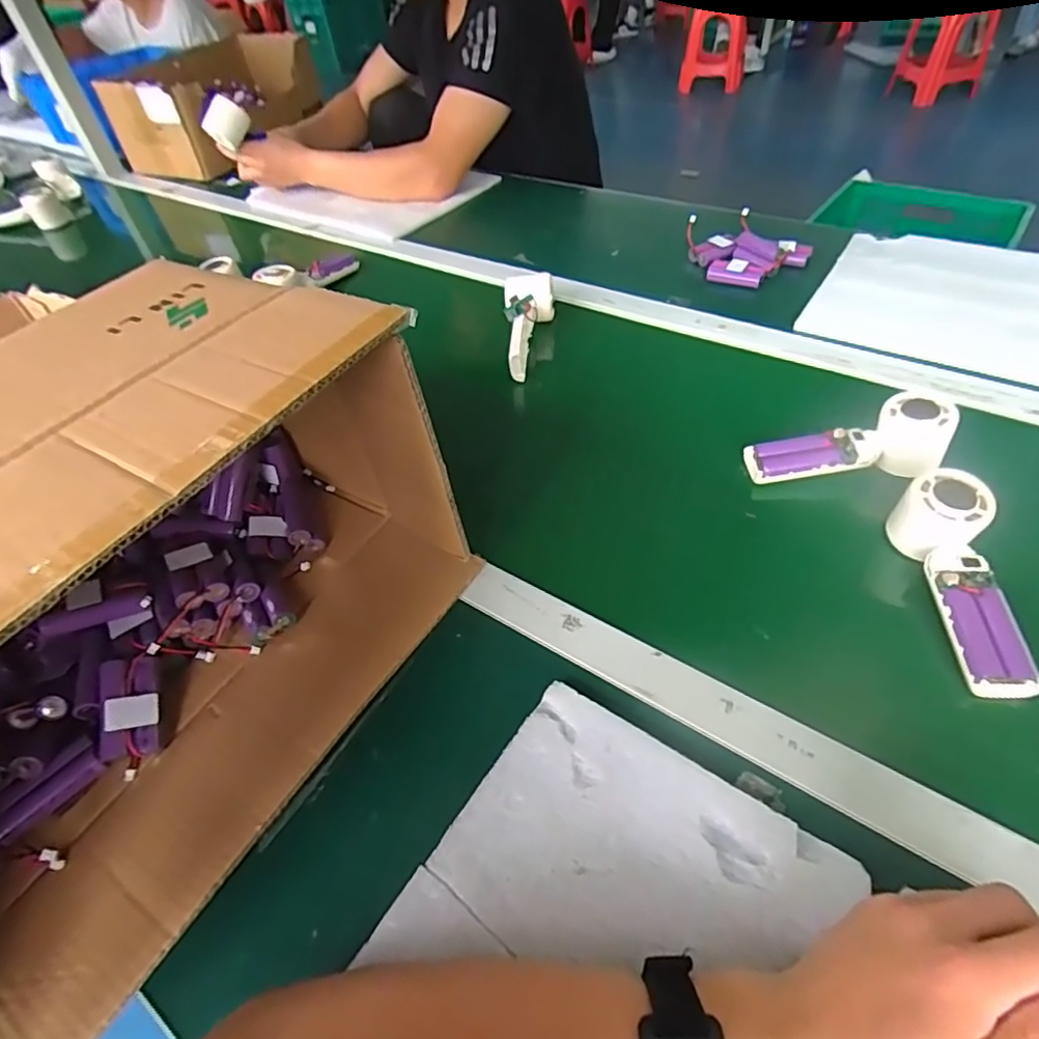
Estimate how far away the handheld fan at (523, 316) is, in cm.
71.5
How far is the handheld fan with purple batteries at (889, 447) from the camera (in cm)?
53.7
